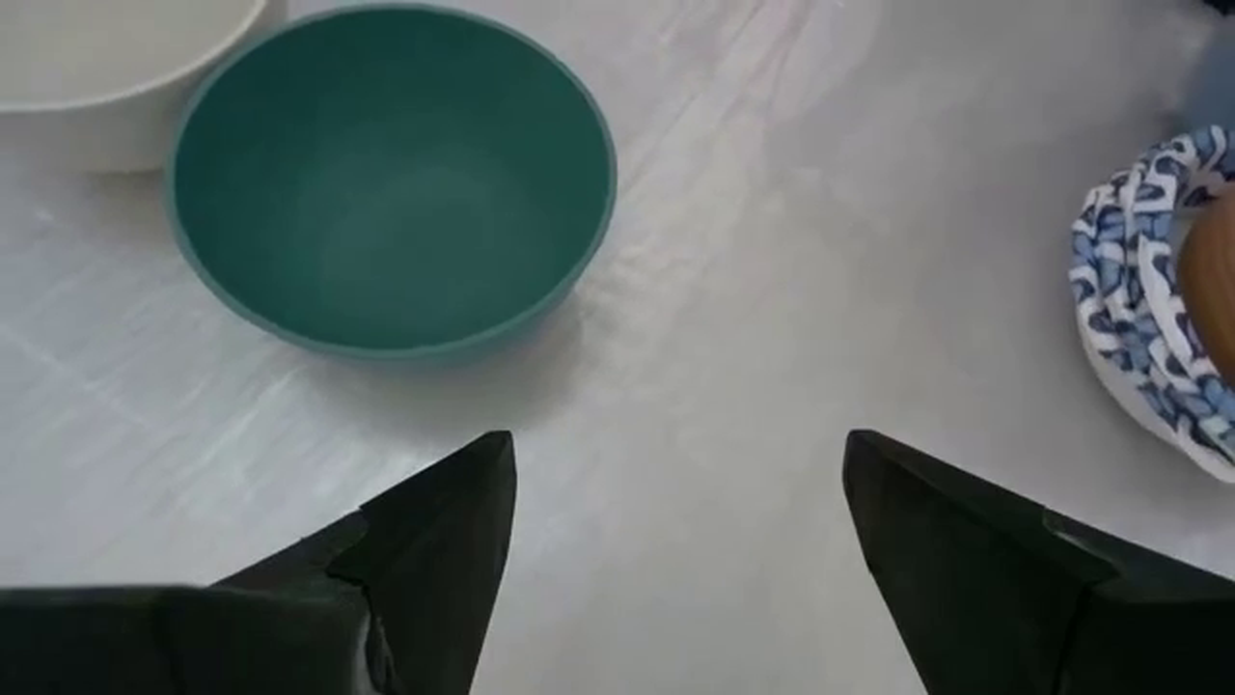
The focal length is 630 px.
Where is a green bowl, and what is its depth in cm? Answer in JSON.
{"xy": [386, 184], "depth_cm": 26.9}
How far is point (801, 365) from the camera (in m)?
0.291
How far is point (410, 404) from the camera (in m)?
0.252
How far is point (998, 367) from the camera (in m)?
0.309
